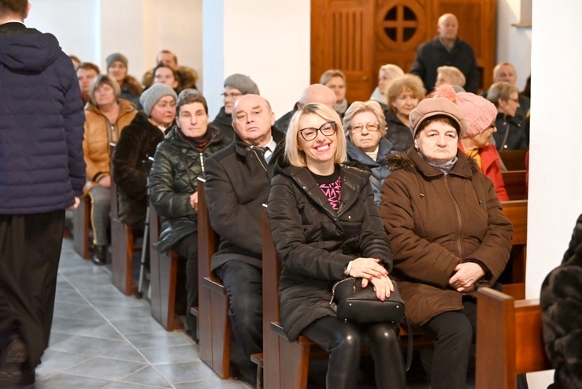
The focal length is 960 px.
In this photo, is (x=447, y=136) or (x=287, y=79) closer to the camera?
(x=447, y=136)

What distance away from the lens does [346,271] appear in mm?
3553

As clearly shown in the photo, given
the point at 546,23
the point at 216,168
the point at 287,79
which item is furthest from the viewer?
the point at 287,79

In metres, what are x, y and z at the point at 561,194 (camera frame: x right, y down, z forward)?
(1.05, 0.00, 3.69)

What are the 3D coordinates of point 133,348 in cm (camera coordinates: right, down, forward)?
(-83, 81, 502)

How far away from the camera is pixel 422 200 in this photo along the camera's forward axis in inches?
153

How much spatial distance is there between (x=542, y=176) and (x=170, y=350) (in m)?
2.20

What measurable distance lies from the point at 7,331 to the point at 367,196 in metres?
1.75

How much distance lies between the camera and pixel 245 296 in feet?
13.9

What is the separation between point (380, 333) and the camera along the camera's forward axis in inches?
137

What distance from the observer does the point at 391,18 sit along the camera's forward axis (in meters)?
10.9

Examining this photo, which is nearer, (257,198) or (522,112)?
(257,198)

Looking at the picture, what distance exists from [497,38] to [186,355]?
7.51 metres

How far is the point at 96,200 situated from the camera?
23.4ft

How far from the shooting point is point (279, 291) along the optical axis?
12.5 feet

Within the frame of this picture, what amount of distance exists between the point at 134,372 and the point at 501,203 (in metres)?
1.91

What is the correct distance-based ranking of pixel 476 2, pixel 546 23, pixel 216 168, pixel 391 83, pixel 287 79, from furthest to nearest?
pixel 476 2, pixel 287 79, pixel 391 83, pixel 216 168, pixel 546 23

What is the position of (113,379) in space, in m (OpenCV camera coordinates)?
(-0.84, 0.87, 4.49)

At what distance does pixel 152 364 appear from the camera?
472 centimetres

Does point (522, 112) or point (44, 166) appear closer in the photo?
point (44, 166)

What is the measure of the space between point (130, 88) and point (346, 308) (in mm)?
6114

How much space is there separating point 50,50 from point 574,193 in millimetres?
2260

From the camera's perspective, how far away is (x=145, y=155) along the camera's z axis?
6226 millimetres
